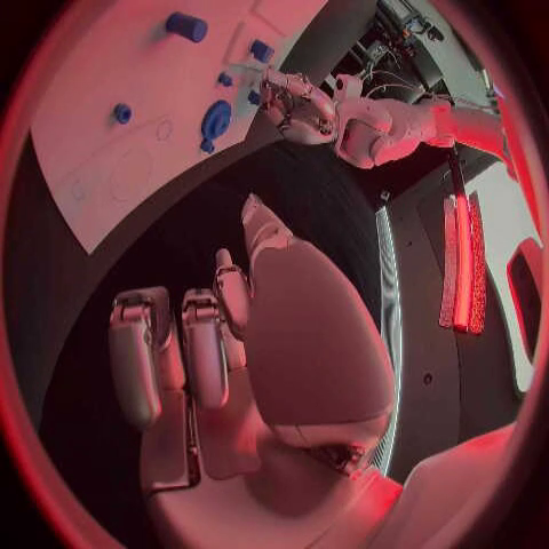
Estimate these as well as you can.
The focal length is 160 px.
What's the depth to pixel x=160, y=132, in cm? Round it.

13 cm

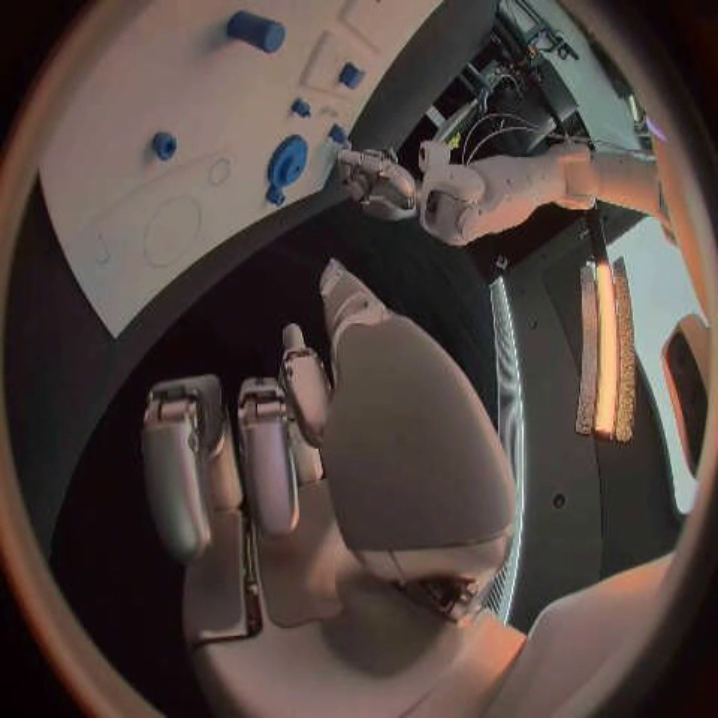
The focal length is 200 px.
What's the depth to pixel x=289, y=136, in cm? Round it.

18 cm

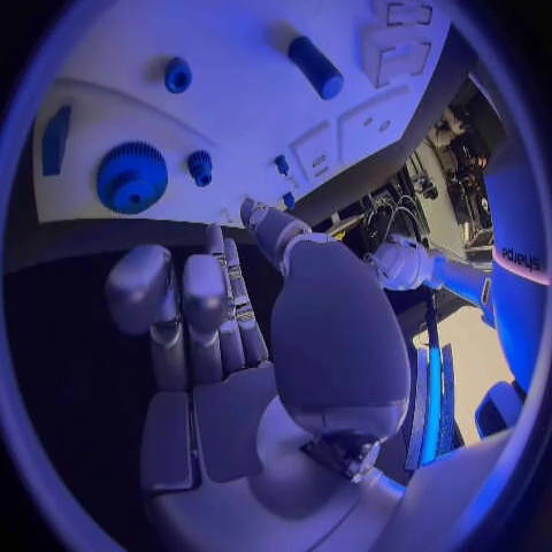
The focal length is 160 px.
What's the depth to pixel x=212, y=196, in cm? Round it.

18 cm

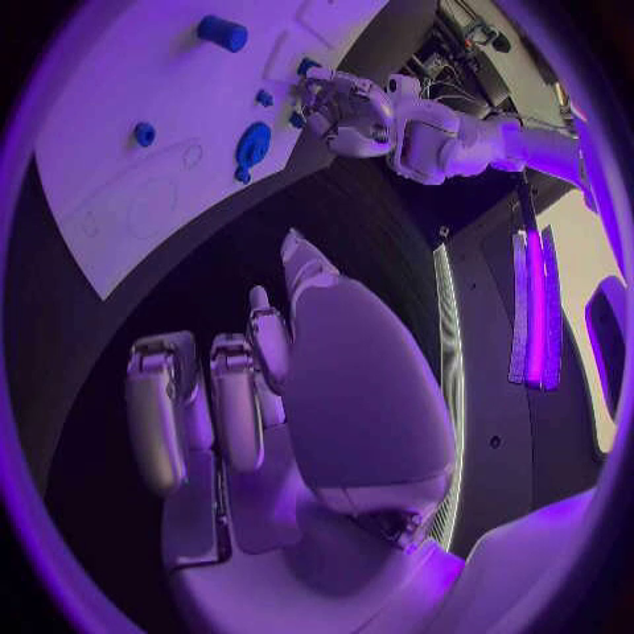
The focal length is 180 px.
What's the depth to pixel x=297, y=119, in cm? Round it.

23 cm

